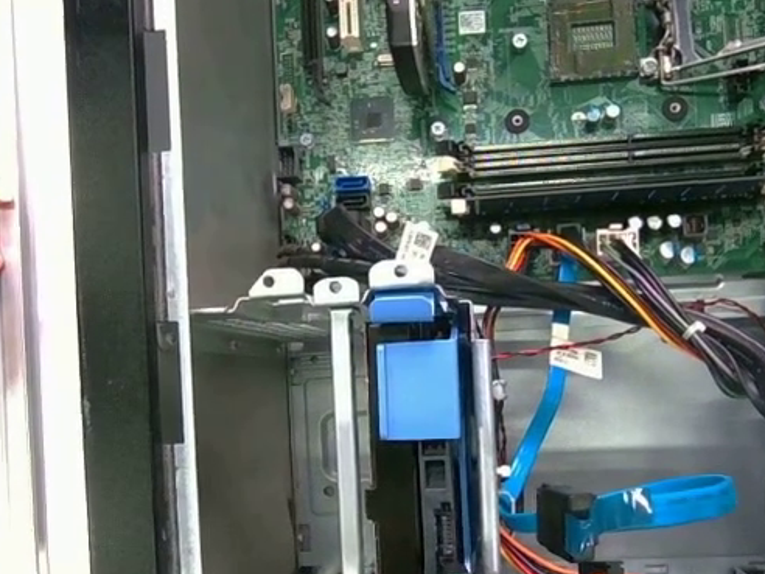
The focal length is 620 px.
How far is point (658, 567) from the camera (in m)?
0.313
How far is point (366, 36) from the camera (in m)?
0.308
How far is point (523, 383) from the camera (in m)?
0.320
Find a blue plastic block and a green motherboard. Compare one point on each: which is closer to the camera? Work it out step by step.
Blue plastic block: pixel (419, 391), depth: about 16.5 cm
Green motherboard: pixel (537, 69), depth: about 30.2 cm
Comparison: 16.5 < 30.2
Answer: blue plastic block
